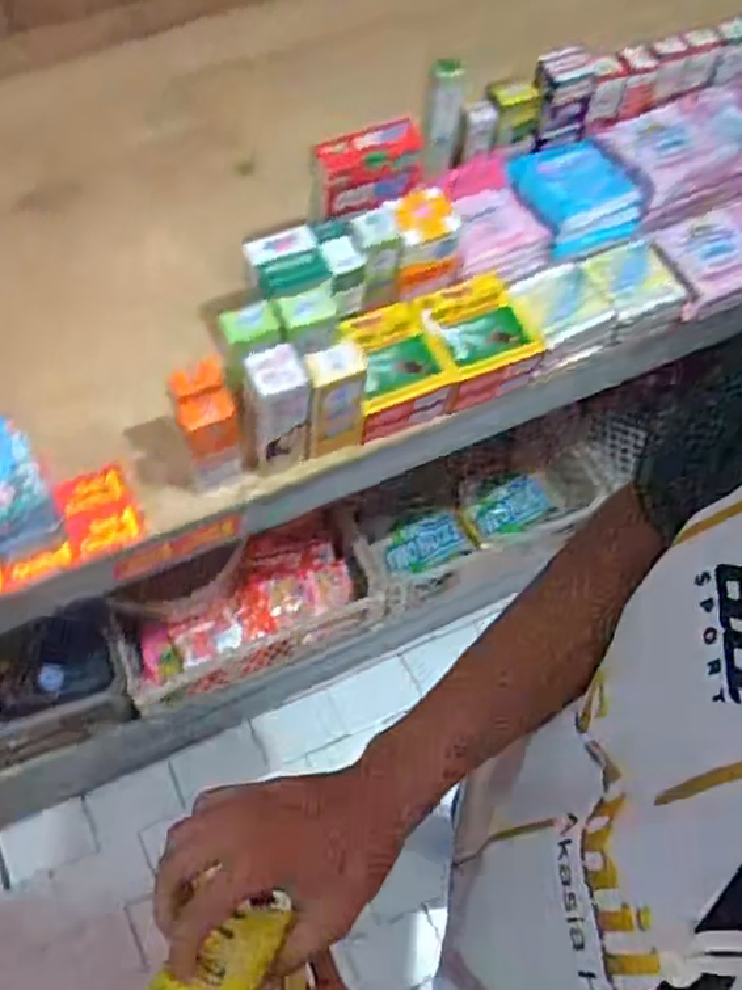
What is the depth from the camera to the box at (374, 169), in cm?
73.4
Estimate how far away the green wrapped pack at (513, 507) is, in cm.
144.3
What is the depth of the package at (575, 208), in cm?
81.6
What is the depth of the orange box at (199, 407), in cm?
68.5
